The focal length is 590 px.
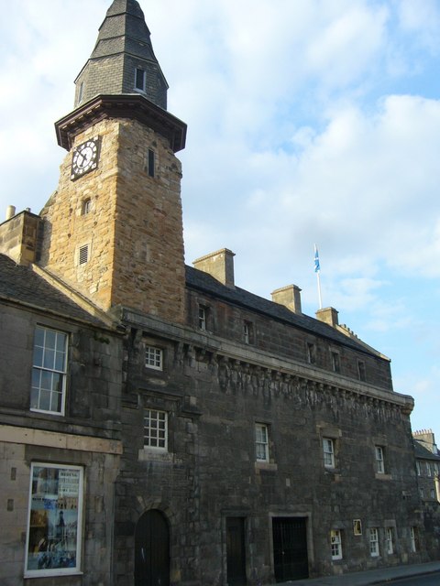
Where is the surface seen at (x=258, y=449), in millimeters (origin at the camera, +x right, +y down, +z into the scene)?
(1463, 6009, 22812)

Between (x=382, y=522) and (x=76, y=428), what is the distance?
18.6m

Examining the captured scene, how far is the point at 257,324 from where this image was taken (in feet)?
83.1

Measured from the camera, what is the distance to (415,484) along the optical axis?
106 feet

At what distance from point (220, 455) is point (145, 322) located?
5600 millimetres

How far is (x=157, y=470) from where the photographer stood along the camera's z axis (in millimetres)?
18141

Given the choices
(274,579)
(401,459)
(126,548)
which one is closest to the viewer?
(126,548)

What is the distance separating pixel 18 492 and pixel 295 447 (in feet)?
42.9

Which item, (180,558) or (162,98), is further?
(162,98)

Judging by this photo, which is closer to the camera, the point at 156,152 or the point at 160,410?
the point at 160,410

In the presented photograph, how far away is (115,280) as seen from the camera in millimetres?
19266

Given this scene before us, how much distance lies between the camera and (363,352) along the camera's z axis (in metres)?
32.2

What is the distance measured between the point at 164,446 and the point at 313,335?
39.4 feet

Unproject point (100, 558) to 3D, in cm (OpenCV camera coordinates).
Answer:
(-311, 690, 1543)

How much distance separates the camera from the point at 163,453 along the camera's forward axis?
18547 millimetres

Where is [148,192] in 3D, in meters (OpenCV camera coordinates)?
(-2.66, -3.72, 21.97)

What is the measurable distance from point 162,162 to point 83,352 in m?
9.49

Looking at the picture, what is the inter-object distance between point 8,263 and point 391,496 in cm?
2144

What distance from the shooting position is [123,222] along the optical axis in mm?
20500

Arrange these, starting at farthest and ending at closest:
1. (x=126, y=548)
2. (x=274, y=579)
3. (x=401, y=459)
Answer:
(x=401, y=459) > (x=274, y=579) > (x=126, y=548)

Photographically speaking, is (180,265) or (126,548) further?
(180,265)

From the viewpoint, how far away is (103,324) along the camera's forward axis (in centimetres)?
1741

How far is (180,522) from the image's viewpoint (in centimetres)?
1842
